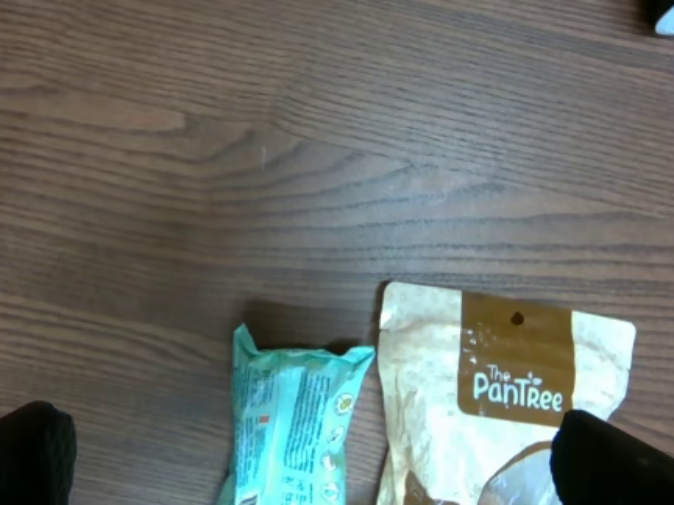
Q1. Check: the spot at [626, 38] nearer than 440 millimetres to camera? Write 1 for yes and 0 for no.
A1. 1

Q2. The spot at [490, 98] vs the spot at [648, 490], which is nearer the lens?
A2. spot at [648, 490]

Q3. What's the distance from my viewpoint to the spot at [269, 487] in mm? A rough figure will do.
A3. 277

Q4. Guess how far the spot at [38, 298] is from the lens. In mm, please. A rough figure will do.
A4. 282

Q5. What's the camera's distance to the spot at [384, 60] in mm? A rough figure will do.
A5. 290

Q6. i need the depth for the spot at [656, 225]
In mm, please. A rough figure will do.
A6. 308

